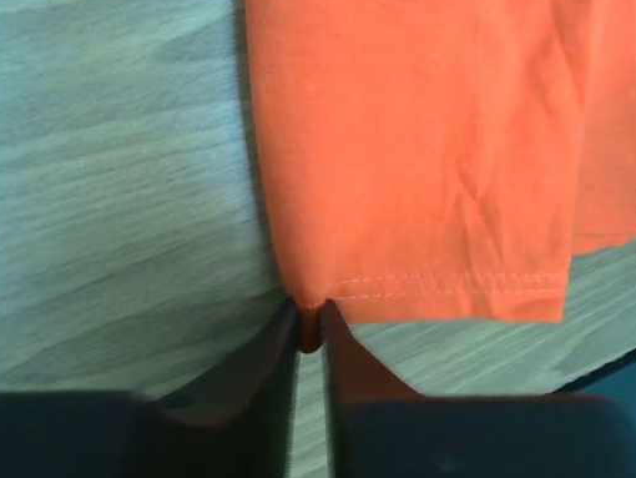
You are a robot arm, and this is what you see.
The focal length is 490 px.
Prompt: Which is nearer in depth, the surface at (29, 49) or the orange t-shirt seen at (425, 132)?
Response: the surface at (29, 49)

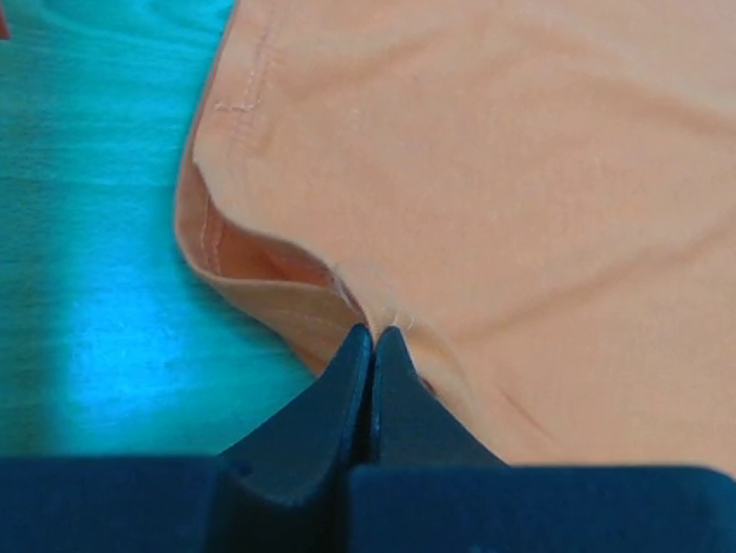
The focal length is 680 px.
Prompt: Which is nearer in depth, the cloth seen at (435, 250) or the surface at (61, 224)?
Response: the surface at (61, 224)

